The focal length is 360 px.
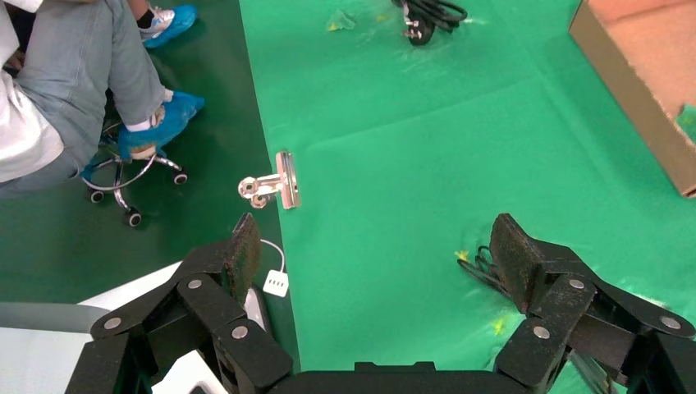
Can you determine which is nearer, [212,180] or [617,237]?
[617,237]

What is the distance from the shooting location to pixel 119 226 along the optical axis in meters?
1.338

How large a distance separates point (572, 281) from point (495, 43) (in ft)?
1.415

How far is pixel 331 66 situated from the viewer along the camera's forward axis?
0.474 metres

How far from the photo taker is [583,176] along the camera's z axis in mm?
364

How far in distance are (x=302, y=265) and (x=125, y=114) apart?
109.1cm

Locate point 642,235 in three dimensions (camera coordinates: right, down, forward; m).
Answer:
(0.274, 0.033, 0.333)

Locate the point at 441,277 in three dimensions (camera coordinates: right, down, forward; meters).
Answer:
(0.088, 0.074, 0.346)

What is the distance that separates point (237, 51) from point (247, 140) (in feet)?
1.649

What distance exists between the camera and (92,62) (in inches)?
34.46

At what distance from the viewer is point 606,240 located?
337mm

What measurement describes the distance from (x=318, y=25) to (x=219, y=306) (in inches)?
19.77

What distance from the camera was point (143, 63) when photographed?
3.513 ft

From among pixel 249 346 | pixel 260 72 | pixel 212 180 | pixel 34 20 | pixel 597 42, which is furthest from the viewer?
pixel 212 180

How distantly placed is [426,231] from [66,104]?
918 millimetres

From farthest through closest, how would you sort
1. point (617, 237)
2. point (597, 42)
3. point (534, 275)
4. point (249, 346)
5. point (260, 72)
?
point (260, 72)
point (597, 42)
point (617, 237)
point (534, 275)
point (249, 346)

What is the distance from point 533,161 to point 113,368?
0.398 metres

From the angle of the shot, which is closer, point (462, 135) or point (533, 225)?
point (533, 225)

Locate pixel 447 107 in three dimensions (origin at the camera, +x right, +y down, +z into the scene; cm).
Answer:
(11.5, -11.1, 42.2)

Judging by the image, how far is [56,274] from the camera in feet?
4.259

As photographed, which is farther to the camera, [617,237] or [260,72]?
[260,72]

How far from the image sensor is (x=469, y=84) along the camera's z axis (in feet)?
1.411

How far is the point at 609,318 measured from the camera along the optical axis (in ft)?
0.316
